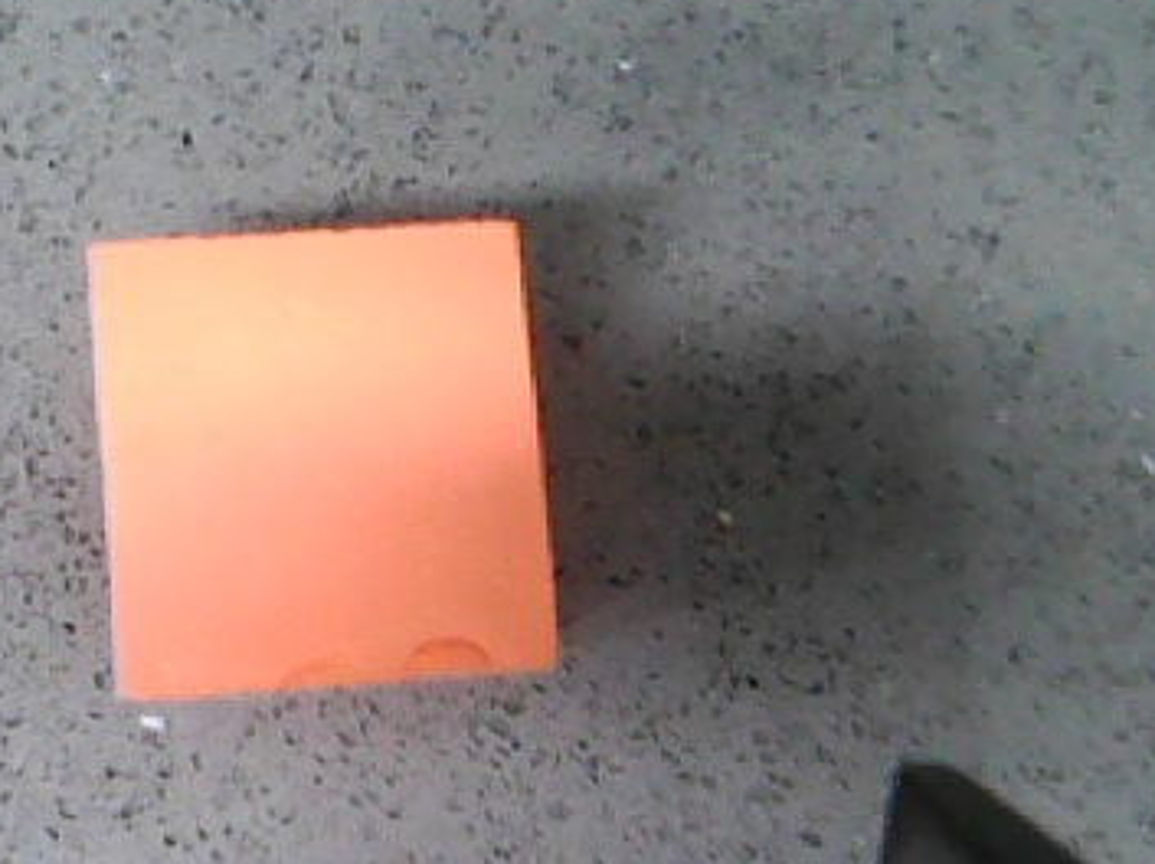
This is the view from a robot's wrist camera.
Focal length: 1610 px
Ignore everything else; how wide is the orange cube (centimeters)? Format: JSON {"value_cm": 5.8}
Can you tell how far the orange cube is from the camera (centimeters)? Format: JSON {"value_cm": 21.6}
